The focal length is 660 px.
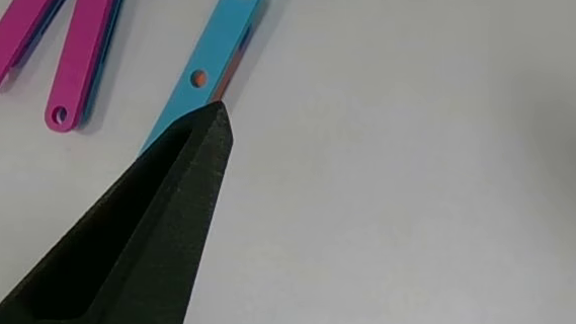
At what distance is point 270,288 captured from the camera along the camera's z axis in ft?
1.084

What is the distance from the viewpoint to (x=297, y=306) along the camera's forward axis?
324mm

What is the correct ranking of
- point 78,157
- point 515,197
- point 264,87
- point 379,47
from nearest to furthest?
point 515,197 → point 379,47 → point 264,87 → point 78,157

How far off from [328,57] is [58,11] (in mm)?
166

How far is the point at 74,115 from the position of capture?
376 millimetres

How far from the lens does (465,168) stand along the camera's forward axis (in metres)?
0.296

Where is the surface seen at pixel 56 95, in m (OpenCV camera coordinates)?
(-0.119, -0.036, 0.382)

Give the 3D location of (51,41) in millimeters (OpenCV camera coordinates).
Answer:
(-128, -68, 402)

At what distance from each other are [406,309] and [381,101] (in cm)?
9.9

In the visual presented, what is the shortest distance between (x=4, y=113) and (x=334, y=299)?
0.221 meters

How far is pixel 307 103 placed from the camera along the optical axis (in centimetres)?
33.3

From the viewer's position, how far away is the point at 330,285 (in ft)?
1.043

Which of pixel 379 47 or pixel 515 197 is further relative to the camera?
pixel 379 47

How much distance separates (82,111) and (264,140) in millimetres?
106

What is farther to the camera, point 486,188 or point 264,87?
point 264,87

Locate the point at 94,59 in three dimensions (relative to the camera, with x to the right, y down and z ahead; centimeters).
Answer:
(-9.9, -5.5, 37.7)

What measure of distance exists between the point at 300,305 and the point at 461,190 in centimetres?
9.5

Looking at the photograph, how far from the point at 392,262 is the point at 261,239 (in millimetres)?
67

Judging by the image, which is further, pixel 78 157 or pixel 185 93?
pixel 78 157

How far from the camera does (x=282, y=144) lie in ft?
1.103

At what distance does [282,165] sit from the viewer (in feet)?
1.099

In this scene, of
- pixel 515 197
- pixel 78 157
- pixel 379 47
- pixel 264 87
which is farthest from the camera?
pixel 78 157

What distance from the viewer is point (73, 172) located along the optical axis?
0.386 meters
